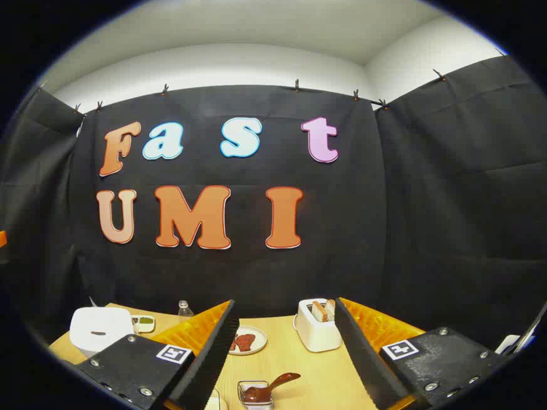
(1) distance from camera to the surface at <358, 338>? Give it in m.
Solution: Estimated at 0.079 metres.
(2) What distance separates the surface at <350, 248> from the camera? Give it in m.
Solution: Maybe 0.942 metres.
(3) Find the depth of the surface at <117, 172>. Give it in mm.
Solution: 813 millimetres or so.
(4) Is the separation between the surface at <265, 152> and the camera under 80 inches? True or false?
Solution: True.
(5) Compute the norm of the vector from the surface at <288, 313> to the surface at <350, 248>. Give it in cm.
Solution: I'd say 49.6 centimetres.
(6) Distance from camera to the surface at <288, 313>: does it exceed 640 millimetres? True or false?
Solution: True.
